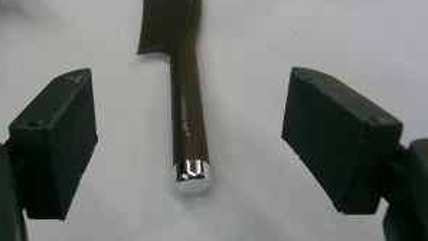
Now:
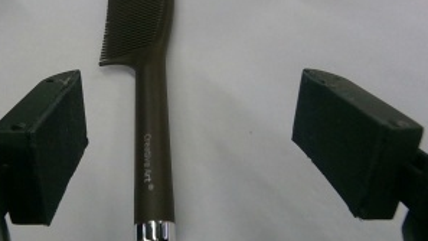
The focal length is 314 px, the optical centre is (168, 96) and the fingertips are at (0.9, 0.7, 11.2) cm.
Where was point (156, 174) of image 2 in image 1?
[192, 124]
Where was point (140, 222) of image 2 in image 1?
[179, 162]
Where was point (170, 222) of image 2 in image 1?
[206, 163]
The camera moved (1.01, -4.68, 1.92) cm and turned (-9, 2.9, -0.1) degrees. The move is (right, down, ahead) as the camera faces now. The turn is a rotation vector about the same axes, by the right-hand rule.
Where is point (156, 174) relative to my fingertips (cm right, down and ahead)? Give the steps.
In image 1: (192, 124)
Lens distortion: small
Corrected for the turn = (192, 124) rotated by (9, -2.9, 0.1) degrees = (176, 75)
Shift in y = 75 - 174 = -99 px
Pixels from centre = 75 - 96 = -21 px
Depth = (focal length * move down - pixels from centre * move ahead) / shift = (314 * (-4.68) - (-21) * 1.92) / (-99) = (-1469.52 - (-40.32)) / (-99) = -1429.2 / (-99) = 14.4 cm
Right of the camera = (x - centre x) * depth / focal length = (156 - 168) * 14.4 / 314 = -0.6 cm
Down from the camera = (y - centre y) * depth / focal length = (174 - 96) * 14.4 / 314 = 3.6 cm
From the fingertips = (right, down, depth) - fingertips = (-0.6, 3.6, 14.4) - (0.9, 0.7, 11.2) = (-1.5, 2.9, 3.2) cm
Would closing now pinch that exact spot? no
